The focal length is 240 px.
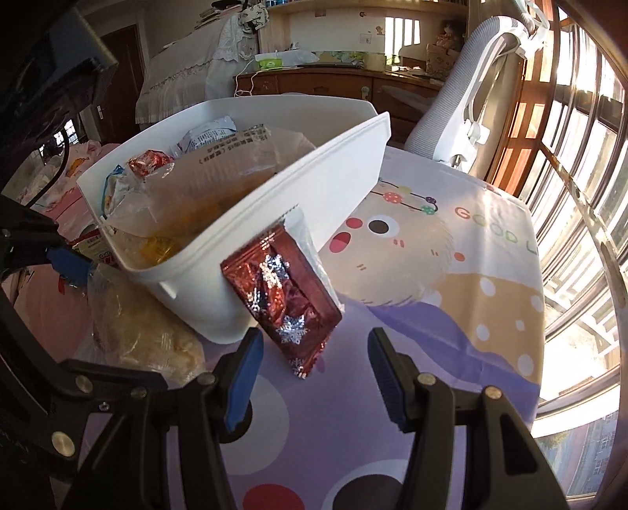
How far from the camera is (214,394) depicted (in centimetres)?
7.1

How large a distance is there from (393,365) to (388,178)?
23.1cm

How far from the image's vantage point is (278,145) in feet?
0.370

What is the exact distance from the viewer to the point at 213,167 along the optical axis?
0.109 m

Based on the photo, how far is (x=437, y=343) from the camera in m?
0.135

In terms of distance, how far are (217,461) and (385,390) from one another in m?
0.069

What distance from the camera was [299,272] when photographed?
0.114 metres

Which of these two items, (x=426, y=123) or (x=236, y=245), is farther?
(x=426, y=123)

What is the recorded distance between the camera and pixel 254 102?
25.8 centimetres

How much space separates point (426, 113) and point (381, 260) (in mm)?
332

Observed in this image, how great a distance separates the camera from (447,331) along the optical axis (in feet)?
0.459

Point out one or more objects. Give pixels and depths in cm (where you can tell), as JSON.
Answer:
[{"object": "cartoon tablecloth", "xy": [432, 275], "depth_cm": 16.9}, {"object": "grey office chair", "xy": [471, 98]}]

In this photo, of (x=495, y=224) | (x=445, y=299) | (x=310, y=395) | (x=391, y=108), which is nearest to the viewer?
(x=310, y=395)

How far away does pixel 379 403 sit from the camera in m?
0.116

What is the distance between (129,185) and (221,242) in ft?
0.798

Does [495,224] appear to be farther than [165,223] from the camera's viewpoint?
Yes

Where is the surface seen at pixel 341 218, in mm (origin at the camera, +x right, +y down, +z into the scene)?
(21, -42, 193)

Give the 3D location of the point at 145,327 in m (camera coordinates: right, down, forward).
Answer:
(-0.082, 0.028, 0.093)
